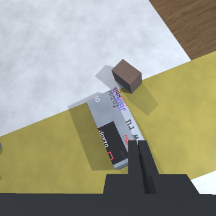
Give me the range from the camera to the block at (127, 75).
35.2 centimetres
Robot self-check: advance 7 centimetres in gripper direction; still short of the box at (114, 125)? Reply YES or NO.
YES
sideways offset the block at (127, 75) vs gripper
Left: 0.4 centimetres
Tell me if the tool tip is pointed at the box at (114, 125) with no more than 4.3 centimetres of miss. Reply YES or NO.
YES
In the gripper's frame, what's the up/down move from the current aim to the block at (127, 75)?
Up: 6.5 centimetres
